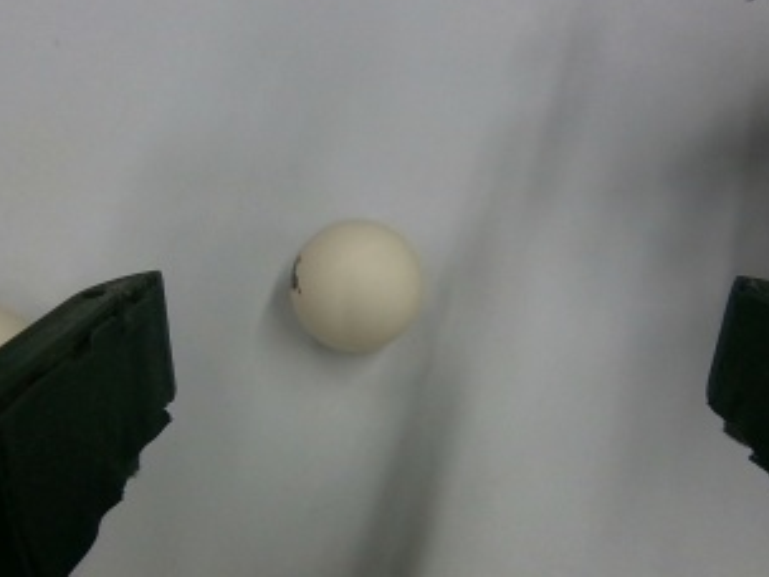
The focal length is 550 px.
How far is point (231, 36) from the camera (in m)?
0.221
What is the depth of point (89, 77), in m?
0.212
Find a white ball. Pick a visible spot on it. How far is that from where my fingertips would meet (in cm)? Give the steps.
Where the fingertips would meet: at (436, 310), depth ~ 11.4 cm
White ball: at (357, 277), depth ~ 15.1 cm
Forward = object depth - fingertip depth = 15.1 - 11.4 = 3.7 cm
Right of the fingertips ~ -1.8 cm
Down from the fingertips ~ -0.7 cm
Total distance = sqrt(forward**2 + right**2 + down**2) = sqrt(3.7**2 + (-1.8)**2 + (-0.7)**2) = 4.2 cm
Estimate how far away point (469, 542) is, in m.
0.164
